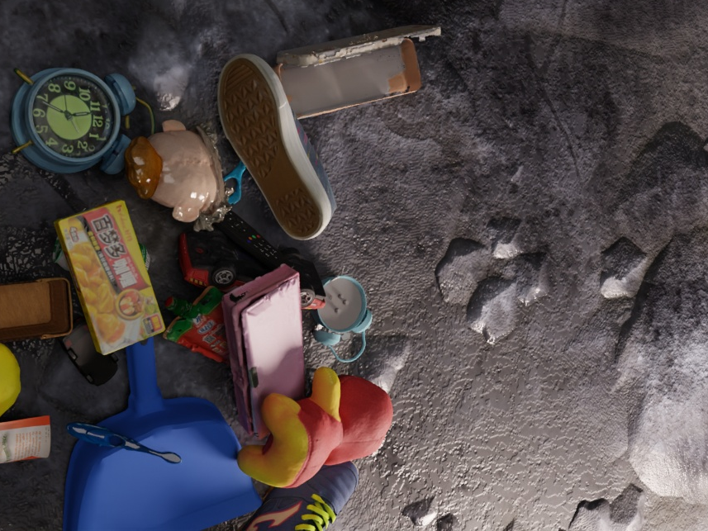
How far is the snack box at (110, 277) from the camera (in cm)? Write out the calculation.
Edges: (89, 209), (133, 344)
True span ≈ 15.2 cm
Span in pixels = √((133 − 89)² + (344 − 209)²) = 142 px
Focal length ≈ 760 px
Depth = focal length × true span ÷ span in pixels = 760 × 15.2 ÷ 142 = 81.4 cm
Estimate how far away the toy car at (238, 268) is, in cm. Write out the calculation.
Edges: (179, 267), (325, 297)
True span ≈ 18.1 cm
Span in pixels = √((325 − 179)² + (297 − 267)²) = 149 px
Depth = focal length × true span ÷ span in pixels = 760 × 18.1 ÷ 149 = 92.3 cm
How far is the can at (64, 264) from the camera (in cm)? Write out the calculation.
Edges: (51, 253), (151, 259)
True span ≈ 11.2 cm
Span in pixels = √((151 − 51)² + (259 − 253)²) = 100 px
Depth = focal length × true span ÷ span in pixels = 760 × 11.2 ÷ 100 = 85.1 cm
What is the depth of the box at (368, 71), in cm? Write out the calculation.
Edges: (276, 68), (440, 34)
True span ≈ 21.6 cm
Span in pixels = √((440 − 276)² + (68 − 34)²) = 167 px
Depth = focal length × true span ÷ span in pixels = 760 × 21.6 ÷ 167 = 98.3 cm
